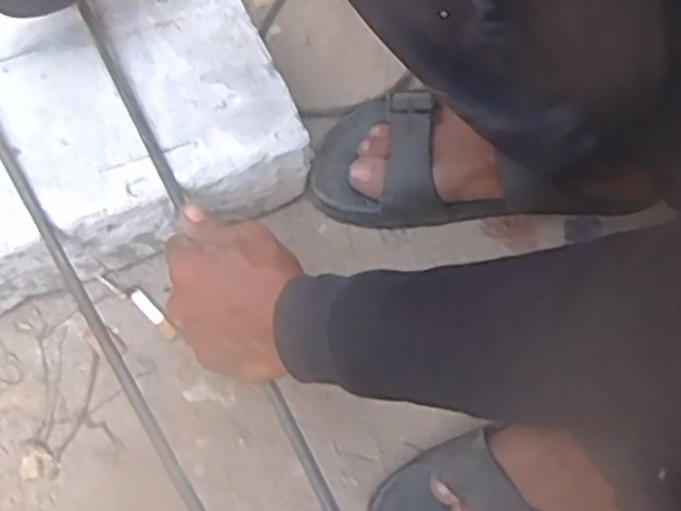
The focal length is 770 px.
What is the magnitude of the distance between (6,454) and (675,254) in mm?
453

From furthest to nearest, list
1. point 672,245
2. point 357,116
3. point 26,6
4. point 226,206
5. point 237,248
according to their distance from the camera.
point 357,116, point 226,206, point 26,6, point 237,248, point 672,245

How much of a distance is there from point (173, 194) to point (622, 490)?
1.097 feet

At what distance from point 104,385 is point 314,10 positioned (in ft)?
1.220

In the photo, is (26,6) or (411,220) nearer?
(26,6)

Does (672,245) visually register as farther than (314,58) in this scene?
No

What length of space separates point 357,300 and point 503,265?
2.96 inches

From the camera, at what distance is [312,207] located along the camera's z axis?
2.032 feet

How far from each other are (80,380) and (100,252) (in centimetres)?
9.8

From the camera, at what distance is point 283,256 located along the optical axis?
0.449 m

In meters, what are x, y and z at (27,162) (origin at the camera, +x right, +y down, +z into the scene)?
(-0.213, -0.064, 0.508)

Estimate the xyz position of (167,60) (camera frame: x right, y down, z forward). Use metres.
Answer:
(-0.125, -0.141, 0.544)

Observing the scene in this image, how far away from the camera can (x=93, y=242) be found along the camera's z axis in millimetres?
522

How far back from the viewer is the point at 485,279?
349 mm

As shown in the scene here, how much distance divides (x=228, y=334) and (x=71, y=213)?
14.2cm

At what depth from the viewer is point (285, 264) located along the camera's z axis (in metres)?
0.446

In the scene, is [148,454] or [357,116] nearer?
[148,454]

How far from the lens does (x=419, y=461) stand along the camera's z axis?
54.1cm

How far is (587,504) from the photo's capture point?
49.6cm

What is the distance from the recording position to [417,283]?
14.77 inches

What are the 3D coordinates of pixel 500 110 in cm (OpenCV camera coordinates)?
(9.3, -8.5, 45.8)

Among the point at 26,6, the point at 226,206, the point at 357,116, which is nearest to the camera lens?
the point at 26,6

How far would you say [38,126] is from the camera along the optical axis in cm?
51.9
